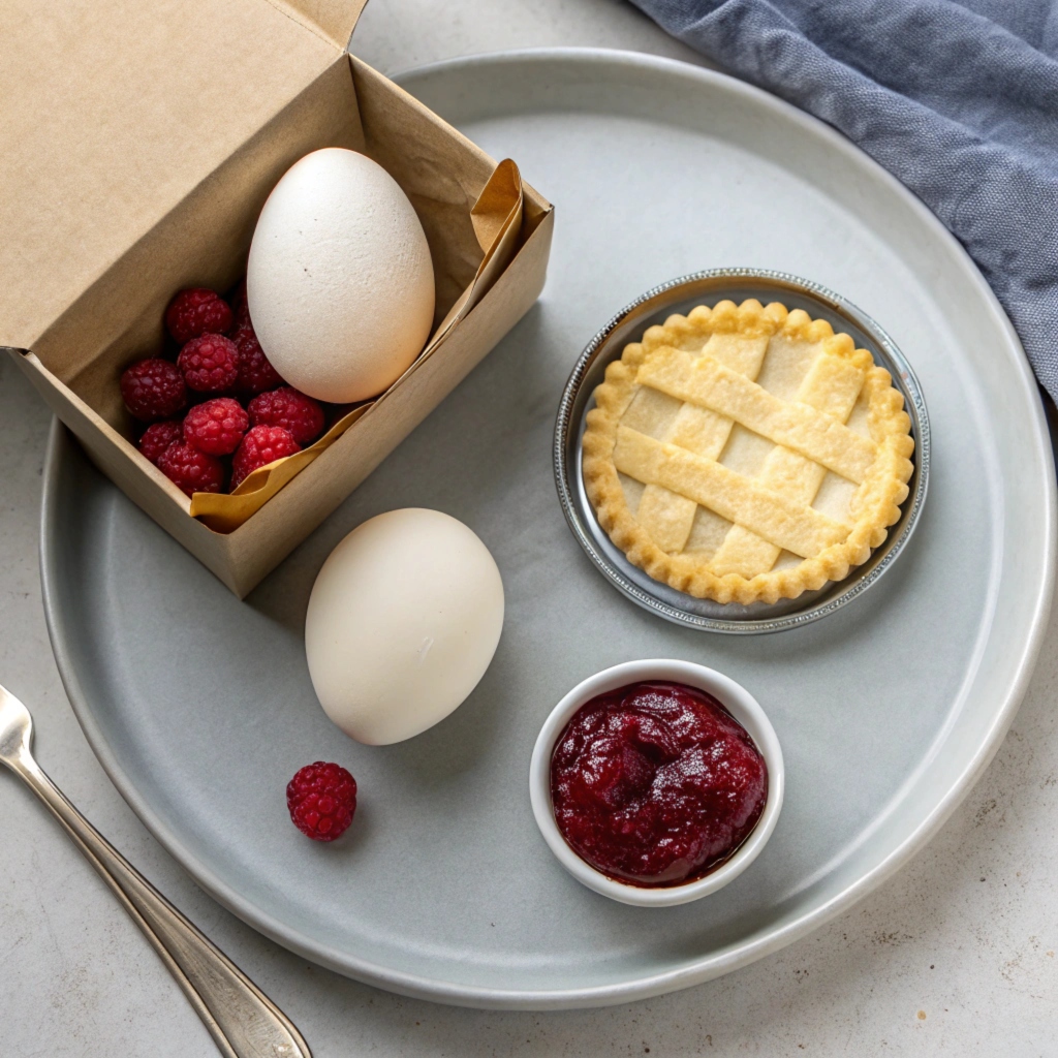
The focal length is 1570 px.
Quick one: is the egg on plate @ (402,624) under 25 millimetres wide? Yes or no?

No

Determine the physical width of the gray ceramic plate @ (487,467). I need it in millimetres. Roughly is fine. Spell it out.

Two hundred thirty-four millimetres

Do you know how wide the pale pastry dough is, in millimetres? Roughly is fine. Spell it out.

Seventy-nine millimetres

How wide is the white egg @ (340,278), for grasping purposes, in millimetres? Roughly is fine. Spell it out.

Forty-two millimetres

110 millimetres wide hole, the white ramekin pass or not
Yes or no?

Yes

Quick check: width of the metal tart tin, in millimetres? Roughly is fine. Spell it out.

Eighty-eight millimetres

